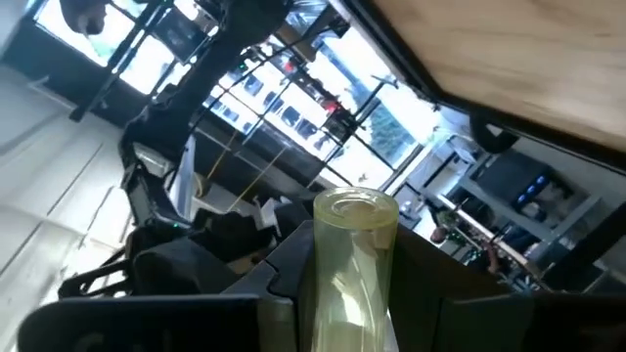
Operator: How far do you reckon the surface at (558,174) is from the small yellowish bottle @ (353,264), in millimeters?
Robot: I'd say 3576 mm.
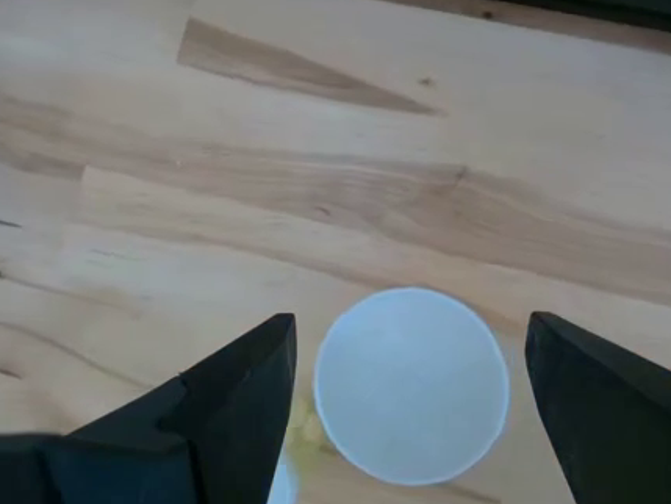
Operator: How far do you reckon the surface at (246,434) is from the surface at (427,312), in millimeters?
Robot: I'd say 54 mm.
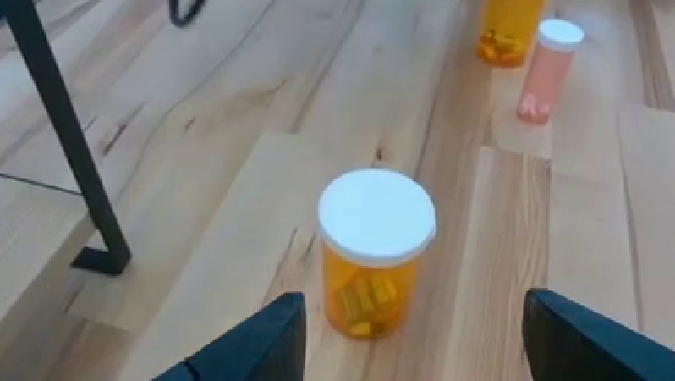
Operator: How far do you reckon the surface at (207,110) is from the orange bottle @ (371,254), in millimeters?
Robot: I'd say 199 mm.
